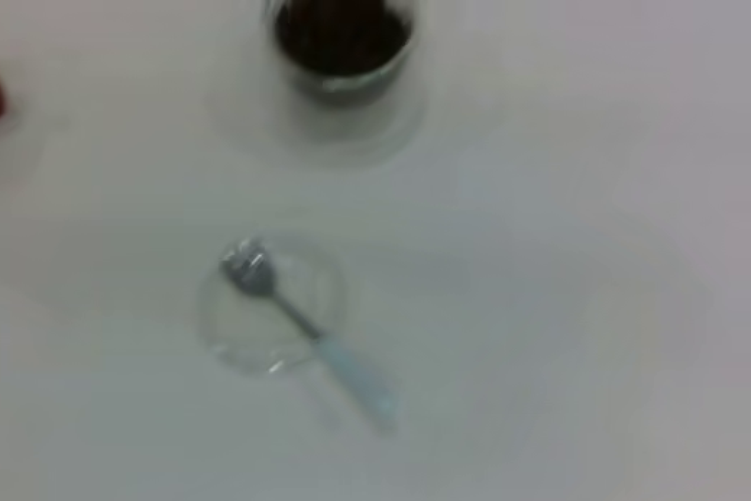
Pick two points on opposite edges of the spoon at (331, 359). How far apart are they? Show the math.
True span: about 14.2 cm
Edge pixels: (233, 248), (389, 424)
Span in the image = sqrt((389 - 233)^2 + (424 - 248)^2) = 235 px
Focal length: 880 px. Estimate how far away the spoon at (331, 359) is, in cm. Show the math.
Depth = focal length * true span / span in the image = 880 * 14.2 / 235 = 53.2 cm
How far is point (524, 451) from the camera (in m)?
0.48
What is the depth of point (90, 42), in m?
0.59
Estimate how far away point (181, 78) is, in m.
0.57
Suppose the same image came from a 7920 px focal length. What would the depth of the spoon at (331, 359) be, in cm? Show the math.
Depth = focal length * true span / span in the image = 7920 * 14.2 / 235 = 478.6 cm
